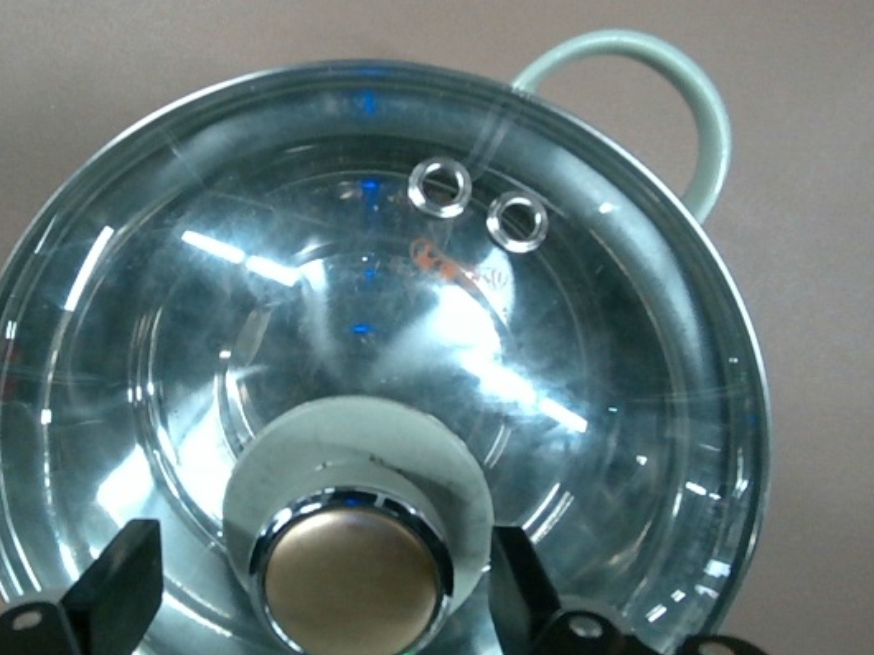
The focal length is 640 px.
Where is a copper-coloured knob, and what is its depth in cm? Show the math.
Pixel: (353, 570)
Edges: (289, 525), (409, 645)
Size in pixels = √((409 − 289)² + (645 − 525)²) = 170 px
Physical size ≈ 3.7 cm
Distance = focal length × physical size / size in pixels = 640 × 3.7 / 170 = 13.9 cm
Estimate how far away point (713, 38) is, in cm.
28.8
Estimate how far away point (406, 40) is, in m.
0.29
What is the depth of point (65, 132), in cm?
30.5
